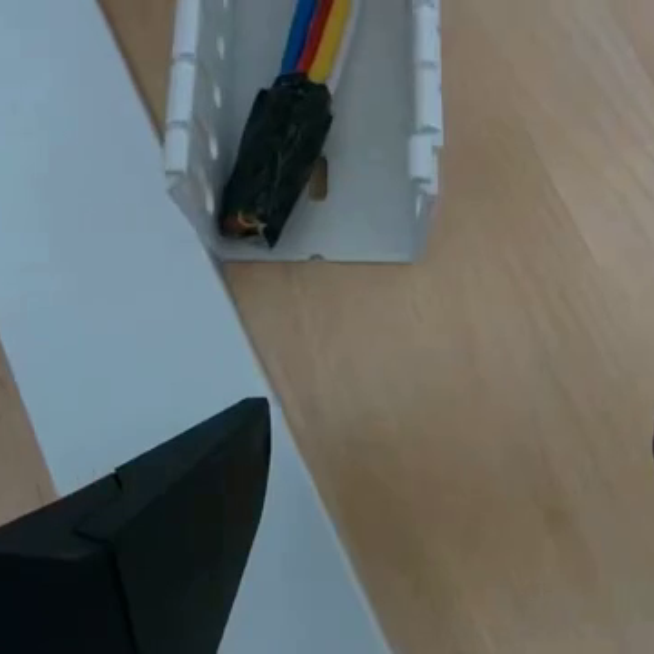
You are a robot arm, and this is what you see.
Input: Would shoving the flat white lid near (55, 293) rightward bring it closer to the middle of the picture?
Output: yes
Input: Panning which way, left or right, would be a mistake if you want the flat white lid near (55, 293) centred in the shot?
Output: right
